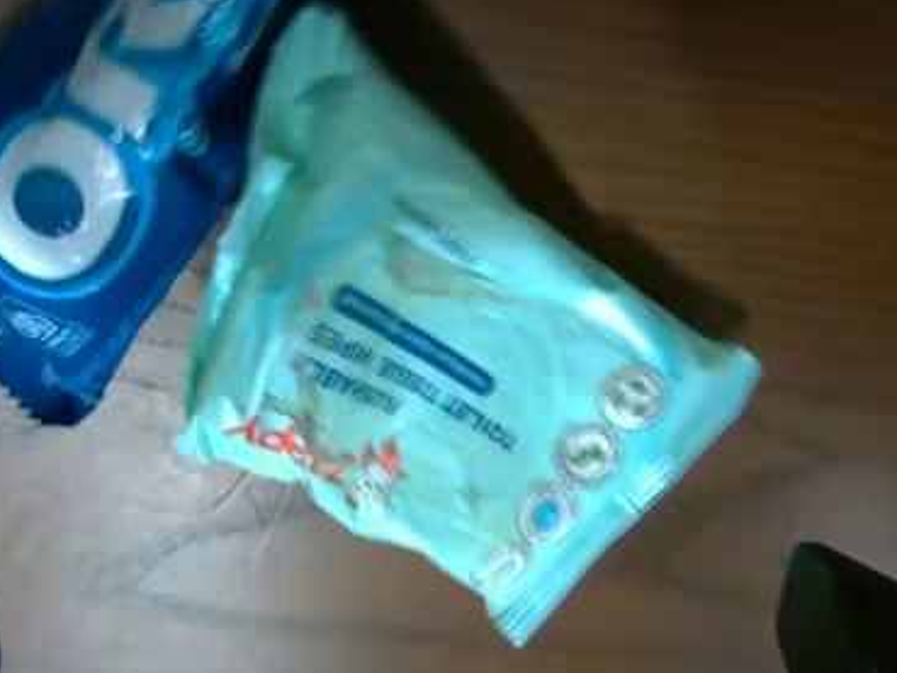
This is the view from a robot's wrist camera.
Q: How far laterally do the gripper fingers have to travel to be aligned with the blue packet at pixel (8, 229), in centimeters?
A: left by 5.4 centimeters
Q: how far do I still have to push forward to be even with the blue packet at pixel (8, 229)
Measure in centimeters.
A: 4.2 centimeters
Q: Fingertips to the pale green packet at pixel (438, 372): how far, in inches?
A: 2.6 inches
